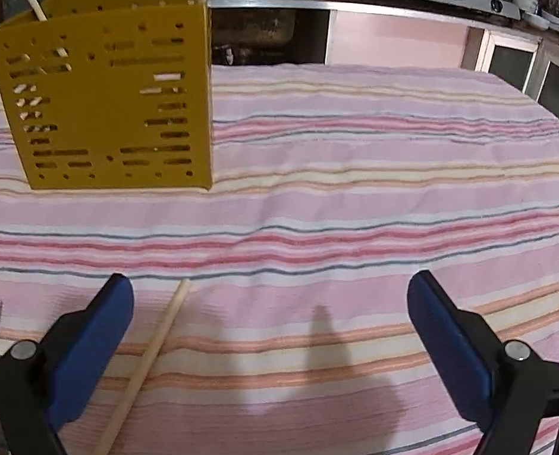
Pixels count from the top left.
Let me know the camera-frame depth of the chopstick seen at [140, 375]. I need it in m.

0.153 metres

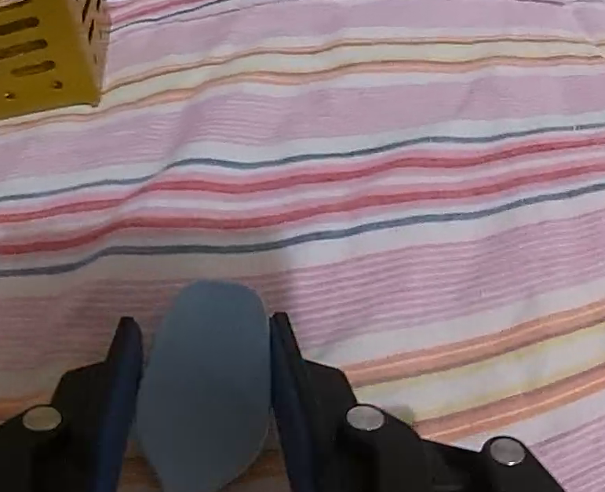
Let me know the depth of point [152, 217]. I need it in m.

0.143 metres

